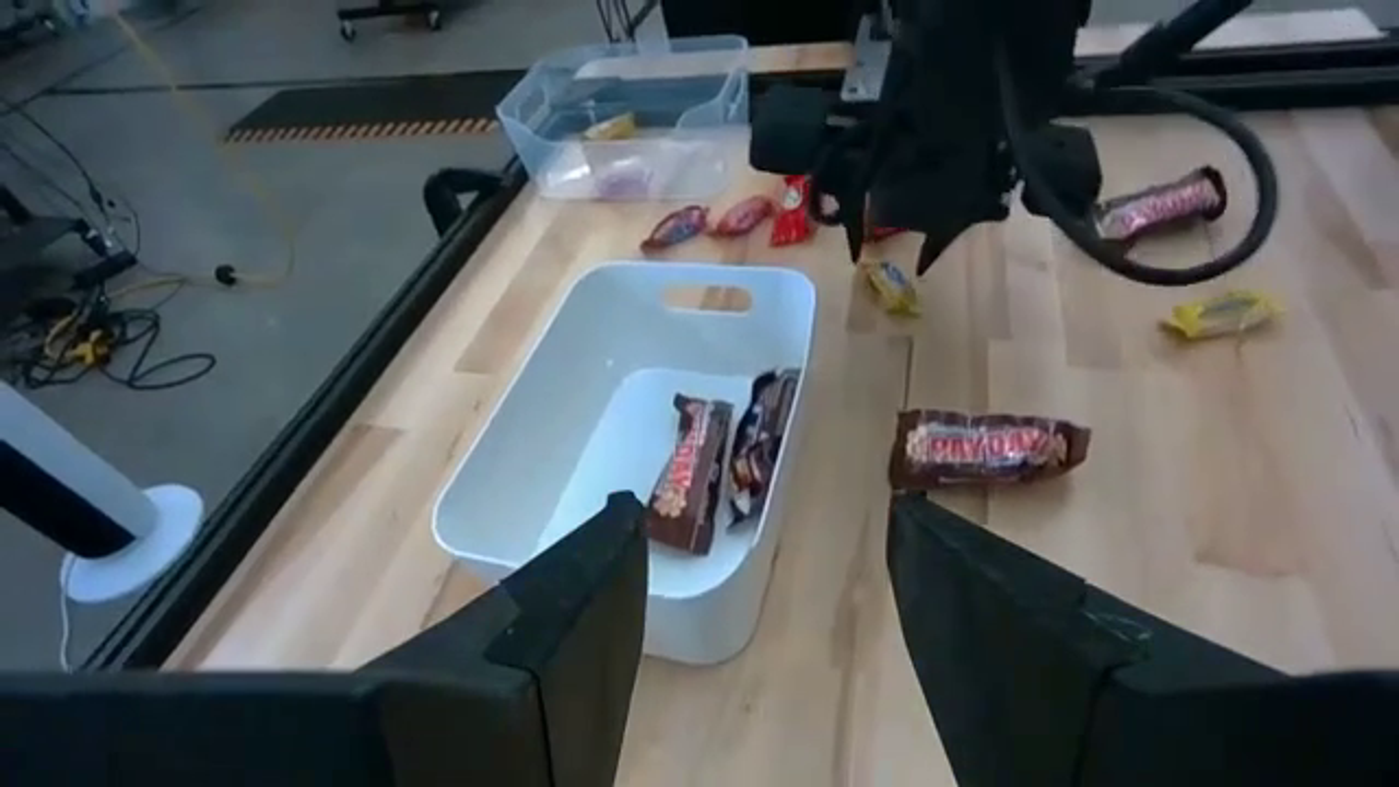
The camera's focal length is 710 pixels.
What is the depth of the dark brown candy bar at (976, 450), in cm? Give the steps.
True span ≈ 8.9 cm
Opposite edges: (892, 450), (1085, 450)
Apparent span = 1085 − 892 = 193 px
Depth = focal length × true span ÷ apparent span = 710 × 8.9 ÷ 193 = 32.7 cm
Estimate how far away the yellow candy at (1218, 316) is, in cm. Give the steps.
True span ≈ 6.2 cm
Opposite edges: (1171, 329), (1275, 302)
Apparent span = √((1275 − 1171)² + (329 − 302)²) = 107 px
Depth = focal length × true span ÷ apparent span = 710 × 6.2 ÷ 107 = 41.1 cm
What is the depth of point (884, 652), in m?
0.31
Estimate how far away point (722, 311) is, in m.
0.41
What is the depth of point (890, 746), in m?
0.28
